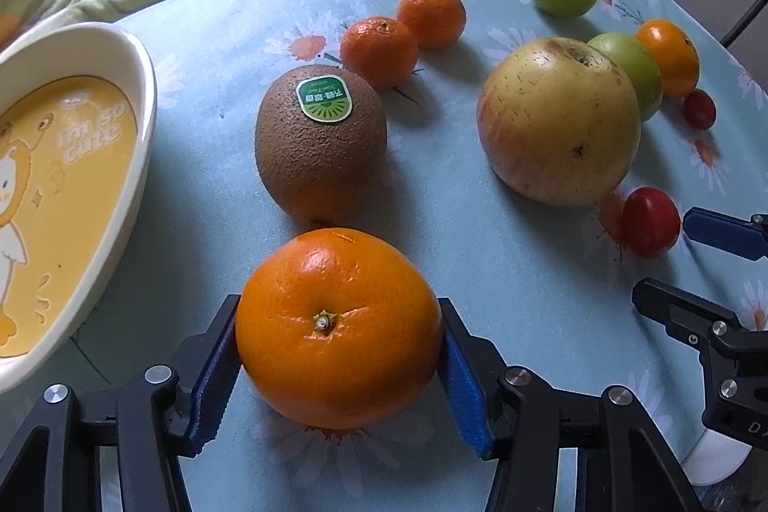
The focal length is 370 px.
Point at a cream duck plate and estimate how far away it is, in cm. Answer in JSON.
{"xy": [27, 190], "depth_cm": 14.2}
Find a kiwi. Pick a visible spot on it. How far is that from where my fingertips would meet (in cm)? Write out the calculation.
Where the fingertips would meet: pixel (338, 305), depth ~ 13.1 cm
Kiwi: pixel (320, 125), depth ~ 12.1 cm
Ahead = object depth - fingertip depth = 12.1 - 13.1 = -1.0 cm
Right of the fingertips ~ -0.6 cm
Down from the fingertips ~ -6.2 cm
Straight-line distance = sqrt(ahead**2 + right**2 + down**2) = sqrt((-1.0)**2 + (-0.6)**2 + (-6.2)**2) = 6.3 cm
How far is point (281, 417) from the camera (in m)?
0.113
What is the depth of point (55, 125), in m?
0.158
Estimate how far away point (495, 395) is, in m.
0.068
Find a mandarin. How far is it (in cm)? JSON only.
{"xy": [336, 317], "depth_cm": 8.3}
